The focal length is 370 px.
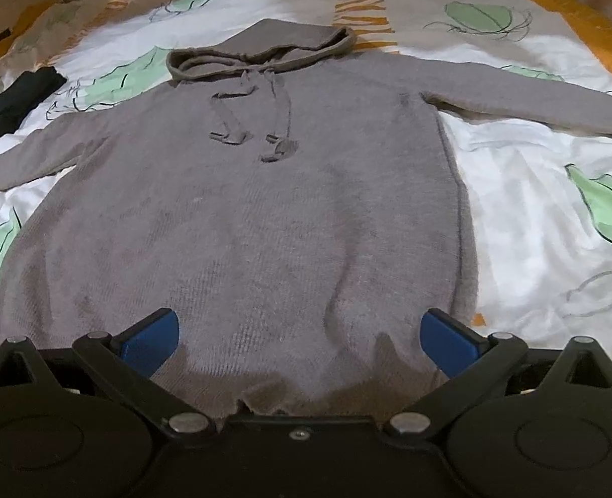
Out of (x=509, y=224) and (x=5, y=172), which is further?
(x=5, y=172)

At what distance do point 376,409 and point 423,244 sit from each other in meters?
0.116

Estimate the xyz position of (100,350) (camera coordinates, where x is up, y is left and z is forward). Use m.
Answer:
(-0.025, 0.049, 0.079)

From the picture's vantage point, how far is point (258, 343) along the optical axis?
0.209 m

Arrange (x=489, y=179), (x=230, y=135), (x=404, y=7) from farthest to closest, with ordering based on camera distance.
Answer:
(x=404, y=7) > (x=230, y=135) > (x=489, y=179)

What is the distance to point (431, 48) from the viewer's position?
44.5cm

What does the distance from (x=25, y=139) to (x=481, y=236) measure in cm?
62.4

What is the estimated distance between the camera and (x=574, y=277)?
18.8cm

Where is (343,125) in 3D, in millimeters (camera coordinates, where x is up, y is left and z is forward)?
(117, -36, 341)

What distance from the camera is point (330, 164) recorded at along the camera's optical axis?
1.004ft

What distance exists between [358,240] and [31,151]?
0.482 m

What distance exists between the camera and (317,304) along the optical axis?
0.729 feet

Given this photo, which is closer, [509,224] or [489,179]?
[509,224]

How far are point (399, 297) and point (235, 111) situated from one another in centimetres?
28.7

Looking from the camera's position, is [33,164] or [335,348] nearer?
[335,348]

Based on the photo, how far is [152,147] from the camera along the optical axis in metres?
0.372

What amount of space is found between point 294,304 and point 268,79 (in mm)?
321

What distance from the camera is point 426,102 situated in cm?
34.1

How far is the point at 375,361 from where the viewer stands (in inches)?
7.40

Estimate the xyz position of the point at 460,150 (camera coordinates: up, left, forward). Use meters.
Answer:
(0.084, -0.135, 0.298)

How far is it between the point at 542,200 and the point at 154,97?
47.3 cm

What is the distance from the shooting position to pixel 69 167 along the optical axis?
0.403 metres

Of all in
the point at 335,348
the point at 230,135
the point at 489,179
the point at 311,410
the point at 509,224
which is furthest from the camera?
the point at 230,135
